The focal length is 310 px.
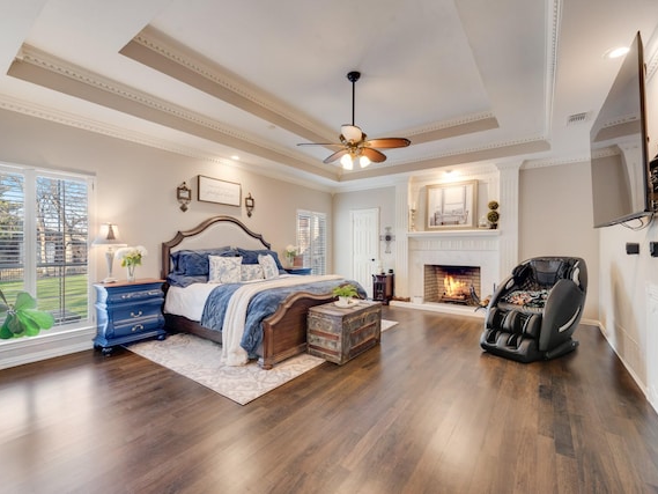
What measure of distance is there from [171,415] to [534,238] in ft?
19.2

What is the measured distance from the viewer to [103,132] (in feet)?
12.9

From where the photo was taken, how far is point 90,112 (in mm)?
3549

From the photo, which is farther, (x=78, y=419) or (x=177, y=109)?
(x=177, y=109)

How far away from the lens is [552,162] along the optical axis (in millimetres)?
5259

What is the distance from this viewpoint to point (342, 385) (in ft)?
9.41

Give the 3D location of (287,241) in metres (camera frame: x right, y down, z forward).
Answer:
(-0.87, -0.12, 6.61)

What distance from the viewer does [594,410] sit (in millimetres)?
2437

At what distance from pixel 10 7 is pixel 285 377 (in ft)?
11.2

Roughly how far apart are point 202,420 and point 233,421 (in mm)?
222

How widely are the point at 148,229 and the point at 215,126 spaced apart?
174 centimetres

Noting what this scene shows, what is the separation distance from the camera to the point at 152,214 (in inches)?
175

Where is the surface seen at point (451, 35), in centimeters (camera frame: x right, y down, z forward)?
(112, -193, 285)

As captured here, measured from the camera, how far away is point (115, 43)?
8.83 feet

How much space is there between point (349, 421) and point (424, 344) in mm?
2081

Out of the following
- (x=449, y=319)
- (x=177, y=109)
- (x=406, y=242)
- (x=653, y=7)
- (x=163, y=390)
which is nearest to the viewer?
(x=653, y=7)

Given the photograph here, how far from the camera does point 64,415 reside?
92.8 inches

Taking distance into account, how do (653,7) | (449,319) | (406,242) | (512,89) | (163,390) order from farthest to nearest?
(406,242), (449,319), (512,89), (163,390), (653,7)

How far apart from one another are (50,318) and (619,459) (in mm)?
4603

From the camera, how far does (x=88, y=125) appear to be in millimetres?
3782

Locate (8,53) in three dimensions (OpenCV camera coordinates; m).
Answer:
(-2.57, -1.55, 2.53)

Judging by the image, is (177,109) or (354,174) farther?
(354,174)

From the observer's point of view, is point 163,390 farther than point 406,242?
No
